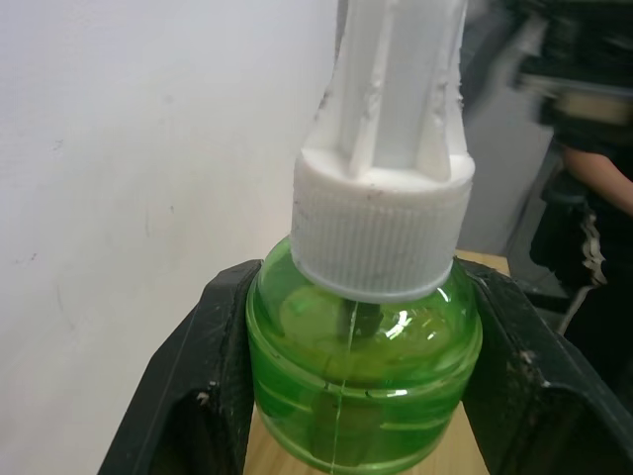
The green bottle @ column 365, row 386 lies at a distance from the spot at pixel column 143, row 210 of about 260 mm.
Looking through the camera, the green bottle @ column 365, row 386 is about 63 mm away.
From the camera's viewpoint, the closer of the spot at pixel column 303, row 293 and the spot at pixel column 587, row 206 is the spot at pixel column 303, row 293.
